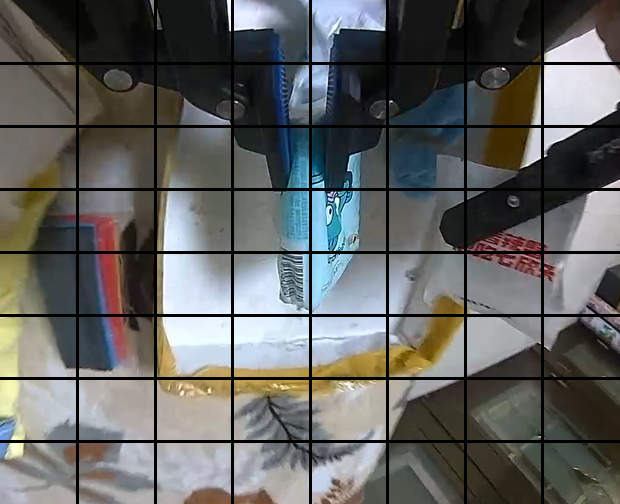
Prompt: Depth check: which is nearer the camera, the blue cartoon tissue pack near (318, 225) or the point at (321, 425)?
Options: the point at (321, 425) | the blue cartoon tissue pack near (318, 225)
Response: the blue cartoon tissue pack near (318, 225)

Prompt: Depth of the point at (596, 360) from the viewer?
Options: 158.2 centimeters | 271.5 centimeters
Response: 158.2 centimeters

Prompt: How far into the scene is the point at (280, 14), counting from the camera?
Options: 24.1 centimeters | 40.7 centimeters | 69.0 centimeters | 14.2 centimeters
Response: 14.2 centimeters

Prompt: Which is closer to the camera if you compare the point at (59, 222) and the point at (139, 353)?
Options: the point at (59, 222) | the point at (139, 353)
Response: the point at (59, 222)

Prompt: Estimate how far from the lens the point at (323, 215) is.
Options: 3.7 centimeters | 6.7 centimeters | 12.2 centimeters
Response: 12.2 centimeters

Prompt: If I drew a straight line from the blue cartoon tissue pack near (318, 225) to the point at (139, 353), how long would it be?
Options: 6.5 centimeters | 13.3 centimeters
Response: 13.3 centimeters

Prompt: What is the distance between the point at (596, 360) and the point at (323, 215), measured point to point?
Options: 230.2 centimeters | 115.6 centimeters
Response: 230.2 centimeters

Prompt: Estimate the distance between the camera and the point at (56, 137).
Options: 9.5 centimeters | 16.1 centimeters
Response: 9.5 centimeters

